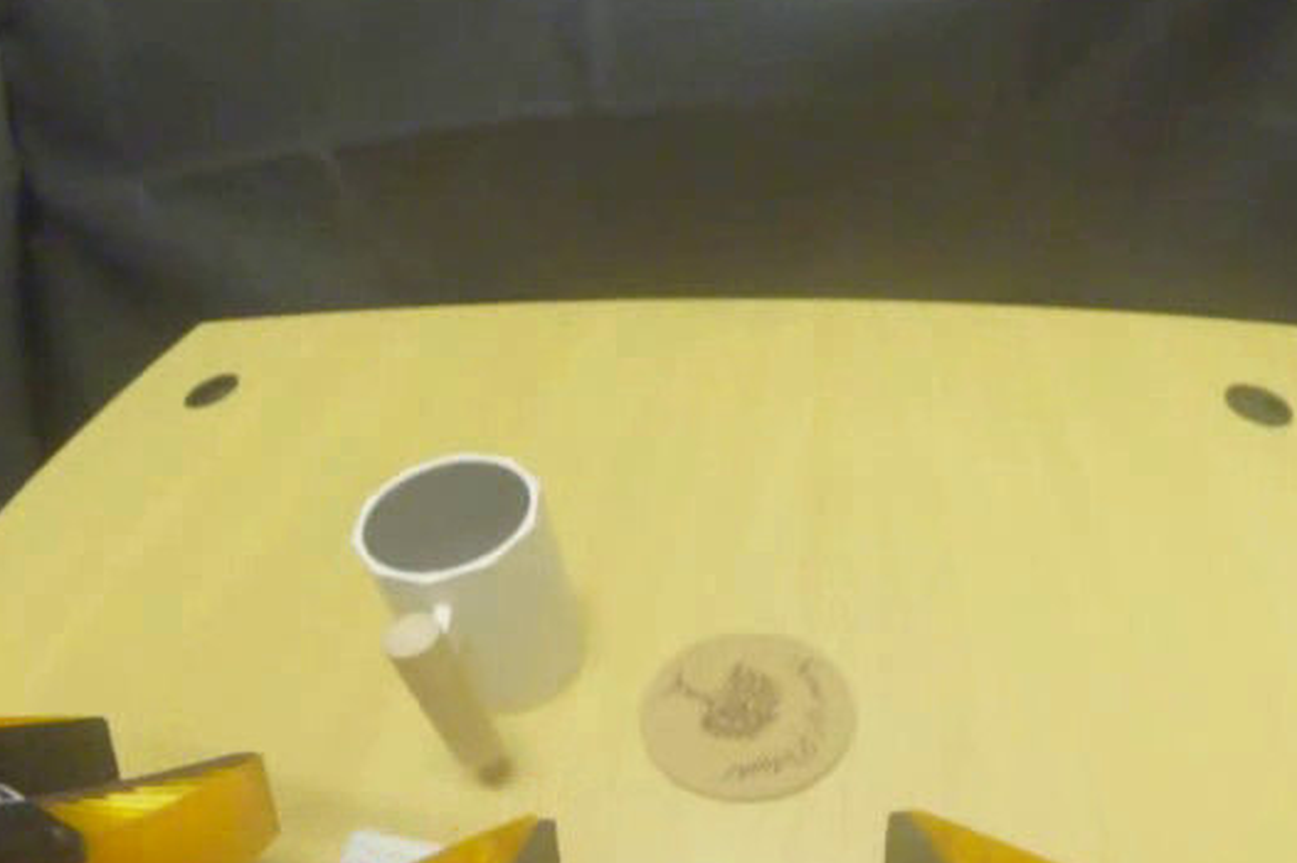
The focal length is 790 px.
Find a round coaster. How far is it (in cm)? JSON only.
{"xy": [750, 699], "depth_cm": 28.9}
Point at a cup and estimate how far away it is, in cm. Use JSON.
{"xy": [454, 538], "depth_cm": 30.5}
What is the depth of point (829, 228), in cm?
60.6
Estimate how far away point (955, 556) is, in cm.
36.4
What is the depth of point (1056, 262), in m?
0.581
